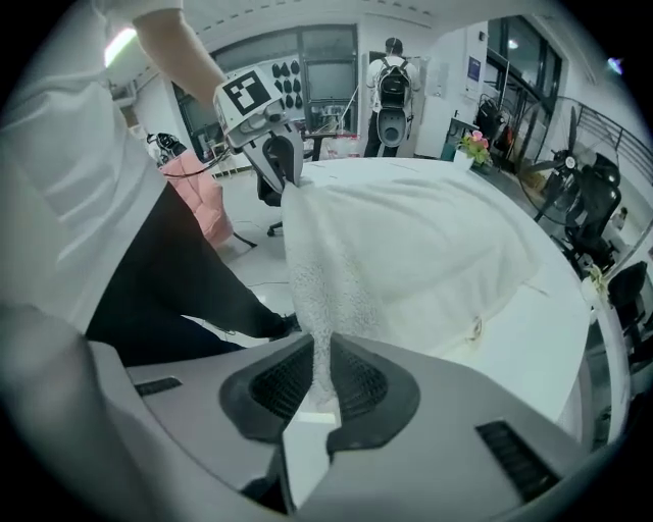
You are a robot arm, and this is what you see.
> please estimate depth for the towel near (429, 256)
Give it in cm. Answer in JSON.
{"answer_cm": 17.7}
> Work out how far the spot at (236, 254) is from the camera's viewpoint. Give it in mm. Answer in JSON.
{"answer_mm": 1224}
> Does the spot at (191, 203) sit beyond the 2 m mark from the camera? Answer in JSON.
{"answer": false}
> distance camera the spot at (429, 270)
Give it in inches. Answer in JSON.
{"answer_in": 6.4}
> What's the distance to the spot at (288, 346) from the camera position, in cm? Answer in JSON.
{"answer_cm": 9.1}
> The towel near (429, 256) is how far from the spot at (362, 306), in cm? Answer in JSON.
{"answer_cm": 12.0}
